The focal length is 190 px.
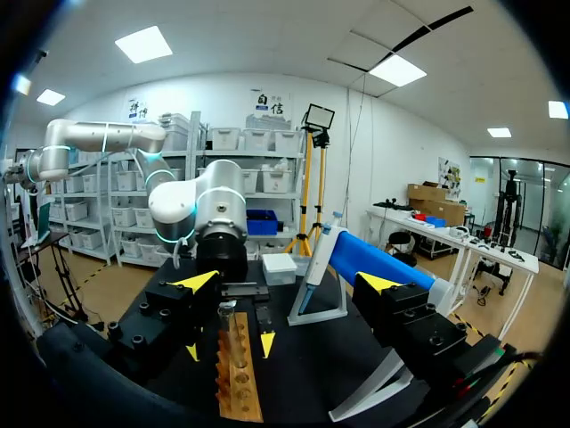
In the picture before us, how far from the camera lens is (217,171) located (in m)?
0.36

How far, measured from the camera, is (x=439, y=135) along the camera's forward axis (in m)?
3.00

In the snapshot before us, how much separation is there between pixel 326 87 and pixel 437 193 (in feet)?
8.92

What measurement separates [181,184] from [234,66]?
2.47 m

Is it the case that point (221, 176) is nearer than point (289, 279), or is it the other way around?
point (221, 176)

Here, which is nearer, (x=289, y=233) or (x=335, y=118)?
(x=289, y=233)

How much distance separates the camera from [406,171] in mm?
2878

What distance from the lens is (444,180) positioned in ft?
10.35

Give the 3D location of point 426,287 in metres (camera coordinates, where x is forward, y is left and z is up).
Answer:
(0.142, -0.140, -0.081)

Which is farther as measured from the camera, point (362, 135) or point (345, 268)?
point (362, 135)

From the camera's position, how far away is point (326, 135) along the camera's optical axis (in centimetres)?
191.4

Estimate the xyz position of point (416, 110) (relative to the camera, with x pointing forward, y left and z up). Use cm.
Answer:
(259.0, -240.7, 185.7)

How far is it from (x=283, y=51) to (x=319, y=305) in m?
2.40

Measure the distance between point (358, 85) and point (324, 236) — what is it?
2.90m

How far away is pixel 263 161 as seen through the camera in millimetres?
2196

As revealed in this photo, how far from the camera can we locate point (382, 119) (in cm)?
262.6

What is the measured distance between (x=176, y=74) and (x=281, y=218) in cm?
263.1

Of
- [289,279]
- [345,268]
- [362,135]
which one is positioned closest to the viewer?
[345,268]

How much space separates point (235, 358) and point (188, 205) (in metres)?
0.28

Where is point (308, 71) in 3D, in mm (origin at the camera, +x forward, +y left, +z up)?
(2080, -268, 1874)

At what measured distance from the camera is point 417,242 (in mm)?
2616

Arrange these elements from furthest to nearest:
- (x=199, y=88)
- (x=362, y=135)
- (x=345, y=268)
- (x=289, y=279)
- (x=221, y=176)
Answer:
(x=362, y=135), (x=199, y=88), (x=289, y=279), (x=221, y=176), (x=345, y=268)

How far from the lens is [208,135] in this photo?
81.48 inches
